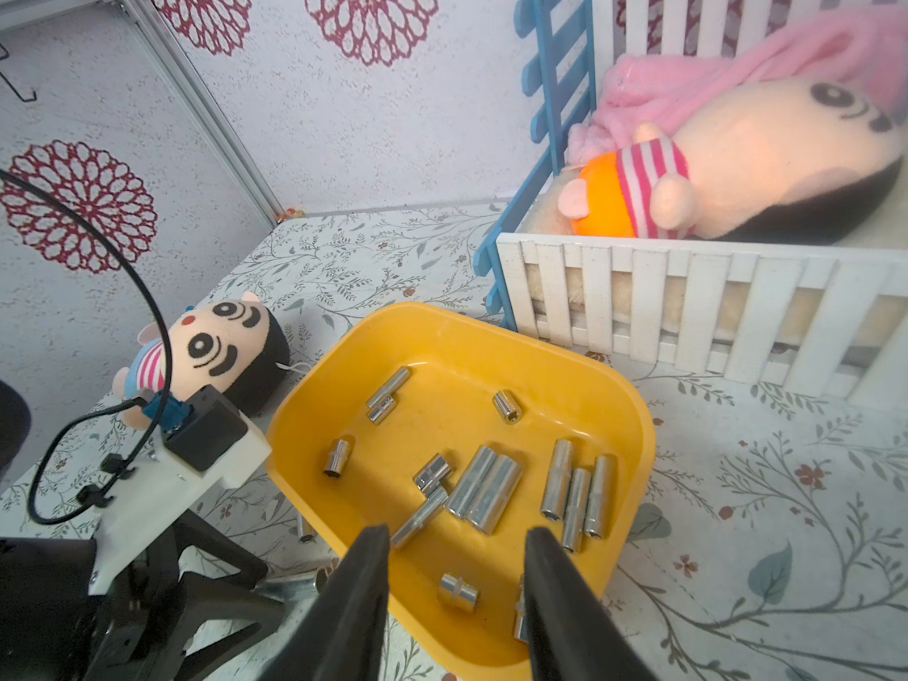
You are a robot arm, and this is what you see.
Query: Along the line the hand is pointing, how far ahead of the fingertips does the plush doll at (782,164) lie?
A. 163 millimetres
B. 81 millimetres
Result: A. 163 millimetres
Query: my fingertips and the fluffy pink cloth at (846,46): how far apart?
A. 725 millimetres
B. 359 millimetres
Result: B. 359 millimetres
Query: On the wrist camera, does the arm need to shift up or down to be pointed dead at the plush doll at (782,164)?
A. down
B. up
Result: B. up
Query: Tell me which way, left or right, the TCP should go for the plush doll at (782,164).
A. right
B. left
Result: A. right
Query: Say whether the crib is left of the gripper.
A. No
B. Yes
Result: A. No
